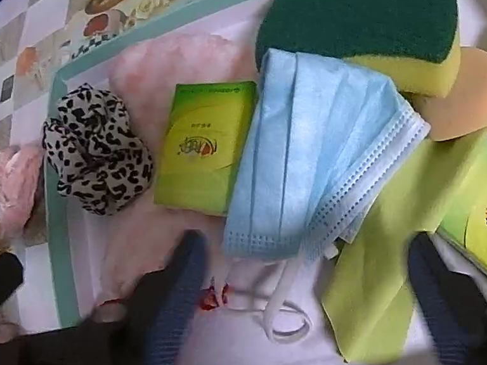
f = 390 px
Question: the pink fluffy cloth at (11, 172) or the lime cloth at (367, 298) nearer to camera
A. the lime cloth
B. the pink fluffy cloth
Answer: A. the lime cloth

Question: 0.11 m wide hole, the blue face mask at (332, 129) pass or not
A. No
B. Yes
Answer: B. Yes

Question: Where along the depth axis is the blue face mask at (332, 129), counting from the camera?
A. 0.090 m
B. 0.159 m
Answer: B. 0.159 m

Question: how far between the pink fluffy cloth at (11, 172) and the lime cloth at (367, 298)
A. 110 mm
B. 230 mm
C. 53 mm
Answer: B. 230 mm

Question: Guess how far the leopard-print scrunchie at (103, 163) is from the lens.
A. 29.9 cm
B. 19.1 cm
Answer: B. 19.1 cm

